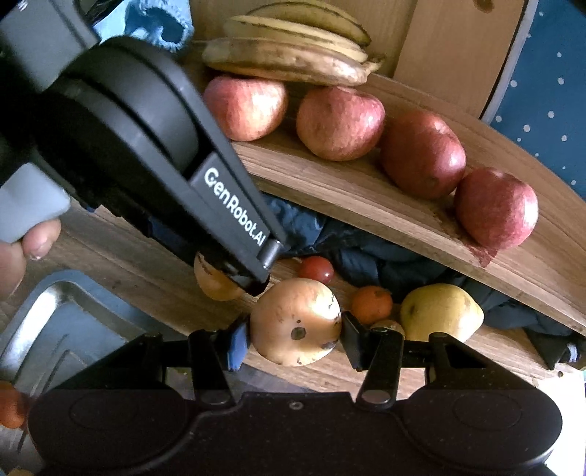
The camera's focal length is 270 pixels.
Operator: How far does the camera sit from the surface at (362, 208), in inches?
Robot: Depth: 7.0 in.
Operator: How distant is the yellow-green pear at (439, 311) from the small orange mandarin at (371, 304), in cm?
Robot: approx 4.9 cm
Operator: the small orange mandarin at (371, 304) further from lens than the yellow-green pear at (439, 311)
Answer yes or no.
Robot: Yes.
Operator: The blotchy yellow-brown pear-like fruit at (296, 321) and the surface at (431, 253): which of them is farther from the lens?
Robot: The surface at (431, 253).
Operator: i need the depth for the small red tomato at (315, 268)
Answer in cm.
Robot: Its depth is about 20.1 cm.
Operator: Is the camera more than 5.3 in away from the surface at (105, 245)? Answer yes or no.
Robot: Yes.
